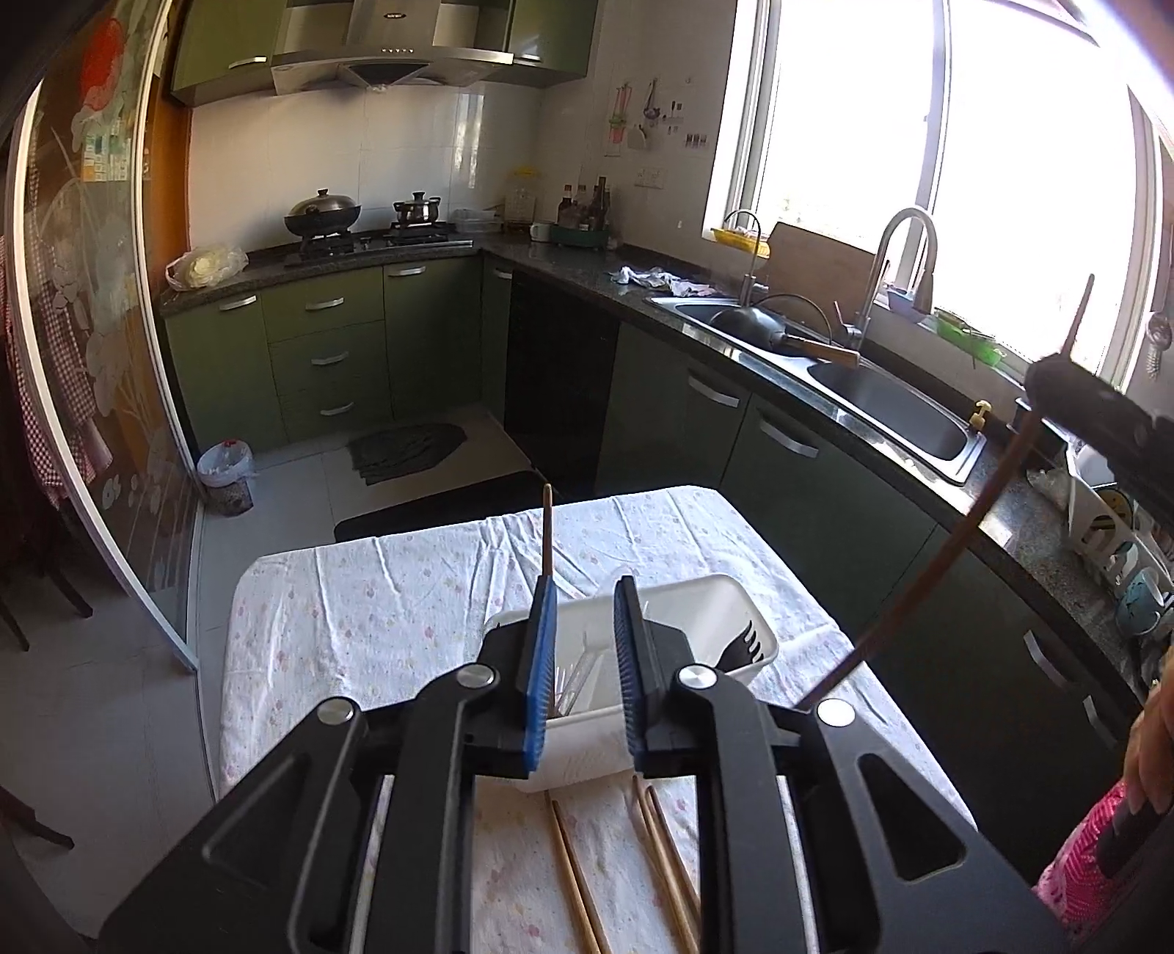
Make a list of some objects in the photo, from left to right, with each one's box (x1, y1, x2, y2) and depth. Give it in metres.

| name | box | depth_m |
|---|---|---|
| trash bin | [197, 440, 254, 516] | 1.265 |
| silver cooking pot | [284, 189, 362, 238] | 1.279 |
| black floor mat | [335, 471, 544, 542] | 1.628 |
| black floor mat | [348, 423, 466, 486] | 1.752 |
| silver cooking pot | [393, 191, 441, 225] | 1.550 |
| white plastic basket | [485, 575, 779, 792] | 0.248 |
| stainless steel sink | [649, 297, 985, 485] | 0.826 |
| black fork | [715, 620, 765, 672] | 0.223 |
| wooden cutting board | [757, 222, 873, 323] | 1.037 |
| metal faucet | [845, 206, 938, 351] | 0.643 |

